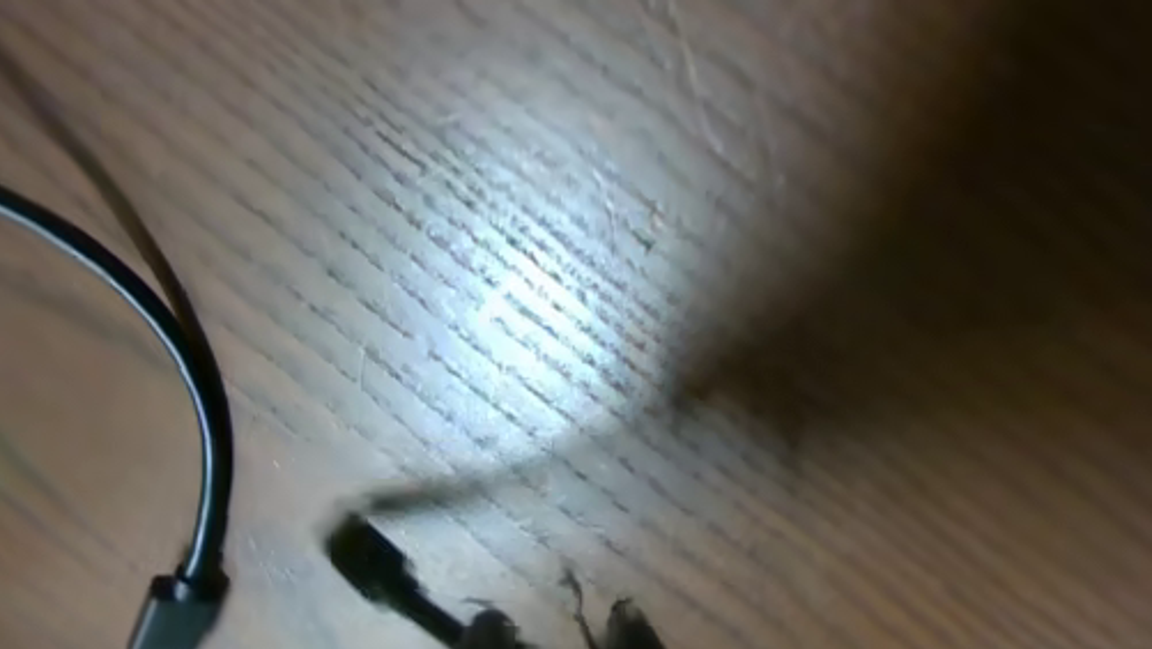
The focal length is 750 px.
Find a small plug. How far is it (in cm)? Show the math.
Position in the image: (171, 629)
Opposite edges: (138, 617), (200, 641)
Apparent size = √((200 − 138)² + (641 − 617)²) = 66 px
Physical size ≈ 1.6 cm
Distance = focal length × physical size / apparent size = 750 × 1.6 / 66 = 18.2 cm
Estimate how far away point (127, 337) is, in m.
0.145
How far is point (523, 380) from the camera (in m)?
0.121
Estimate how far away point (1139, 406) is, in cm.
9.4
